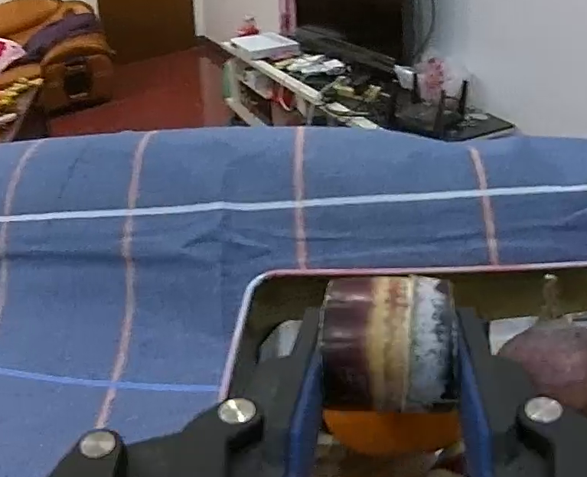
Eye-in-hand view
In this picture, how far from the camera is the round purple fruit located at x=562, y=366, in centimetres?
13.0
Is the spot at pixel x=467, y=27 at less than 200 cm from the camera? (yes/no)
yes
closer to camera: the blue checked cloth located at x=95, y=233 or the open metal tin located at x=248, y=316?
open metal tin
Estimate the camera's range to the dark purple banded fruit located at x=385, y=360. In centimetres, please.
9.7
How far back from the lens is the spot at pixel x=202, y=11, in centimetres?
398.7
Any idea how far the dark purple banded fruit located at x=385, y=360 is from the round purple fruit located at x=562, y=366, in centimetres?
7.6
